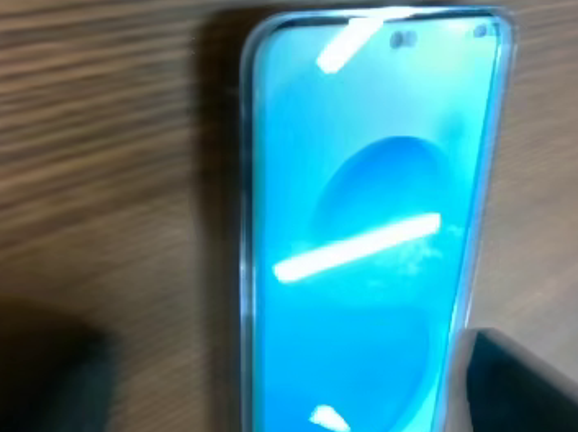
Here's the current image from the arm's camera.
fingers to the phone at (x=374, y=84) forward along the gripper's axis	0.029 meters
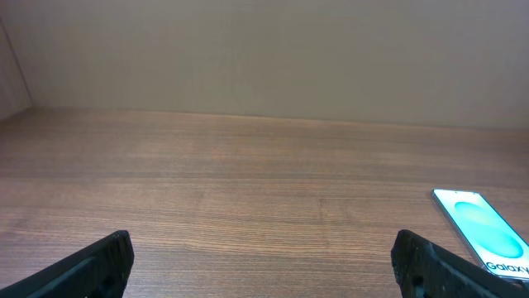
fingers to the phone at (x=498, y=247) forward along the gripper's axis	0.159 meters
